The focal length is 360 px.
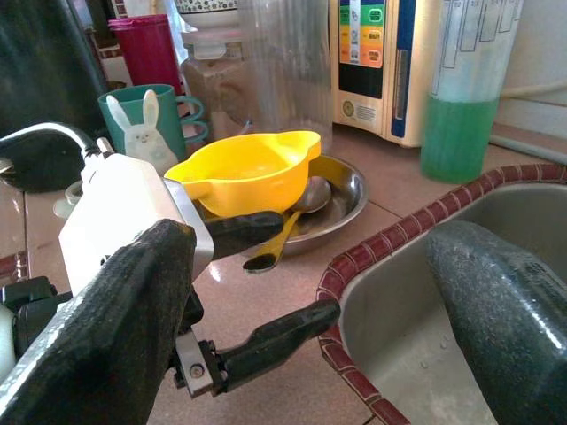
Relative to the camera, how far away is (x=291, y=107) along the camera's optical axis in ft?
1.232

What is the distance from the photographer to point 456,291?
0.082 metres

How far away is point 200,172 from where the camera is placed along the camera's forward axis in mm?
310

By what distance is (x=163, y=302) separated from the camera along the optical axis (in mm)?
76

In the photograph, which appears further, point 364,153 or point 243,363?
point 364,153

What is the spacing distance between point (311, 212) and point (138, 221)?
203mm

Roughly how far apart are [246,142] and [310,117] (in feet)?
0.265

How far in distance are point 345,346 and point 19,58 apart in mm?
413

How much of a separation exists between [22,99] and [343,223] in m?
0.360

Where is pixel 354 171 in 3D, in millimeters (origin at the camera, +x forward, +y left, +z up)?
(322, -64, 34)

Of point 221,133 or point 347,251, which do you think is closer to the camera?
point 347,251

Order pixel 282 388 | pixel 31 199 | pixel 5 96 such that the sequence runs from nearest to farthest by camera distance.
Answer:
pixel 282 388, pixel 5 96, pixel 31 199

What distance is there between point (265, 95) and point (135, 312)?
1.132 feet

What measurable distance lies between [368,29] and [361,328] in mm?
295

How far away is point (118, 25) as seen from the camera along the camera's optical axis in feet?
1.948

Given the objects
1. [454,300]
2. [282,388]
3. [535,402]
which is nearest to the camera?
[535,402]

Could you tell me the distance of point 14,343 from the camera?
0.130 m

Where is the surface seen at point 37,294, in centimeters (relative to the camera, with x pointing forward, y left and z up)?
(15.8, 11.1, -3.9)

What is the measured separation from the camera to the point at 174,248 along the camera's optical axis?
8.4 centimetres

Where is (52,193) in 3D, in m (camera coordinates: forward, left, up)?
(0.408, 0.268, 0.017)

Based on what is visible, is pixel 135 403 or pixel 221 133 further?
pixel 221 133

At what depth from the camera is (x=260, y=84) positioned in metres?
0.376

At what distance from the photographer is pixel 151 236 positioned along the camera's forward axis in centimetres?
8.0
